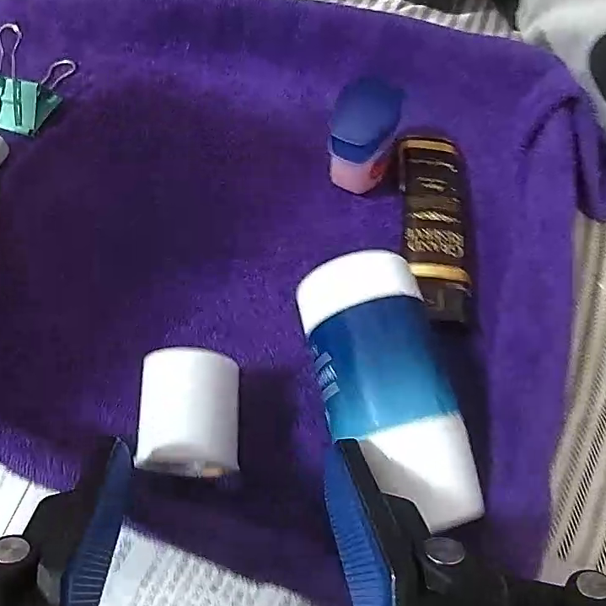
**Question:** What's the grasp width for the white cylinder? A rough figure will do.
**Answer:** 3 cm

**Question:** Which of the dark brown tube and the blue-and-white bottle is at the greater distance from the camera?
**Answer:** The dark brown tube

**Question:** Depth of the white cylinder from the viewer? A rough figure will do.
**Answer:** 14 cm

